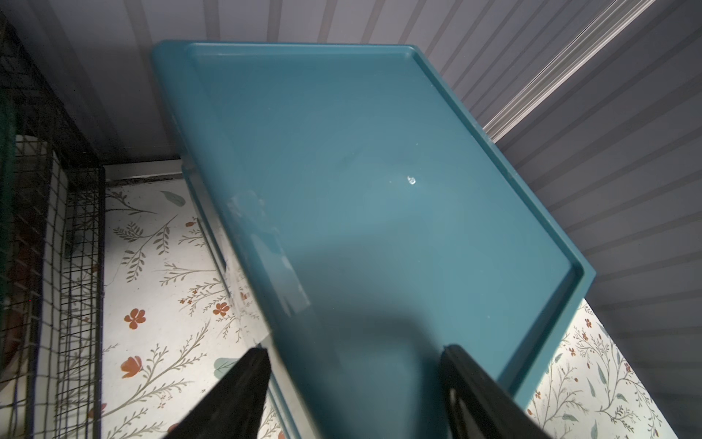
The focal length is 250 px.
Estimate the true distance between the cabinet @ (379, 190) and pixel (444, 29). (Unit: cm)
About 33.4cm
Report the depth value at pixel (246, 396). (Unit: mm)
About 75mm
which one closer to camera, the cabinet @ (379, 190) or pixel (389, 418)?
Pixel (389, 418)
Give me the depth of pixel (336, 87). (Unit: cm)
About 13.7cm
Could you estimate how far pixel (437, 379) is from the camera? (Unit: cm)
About 8.7cm
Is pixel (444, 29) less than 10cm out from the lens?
No
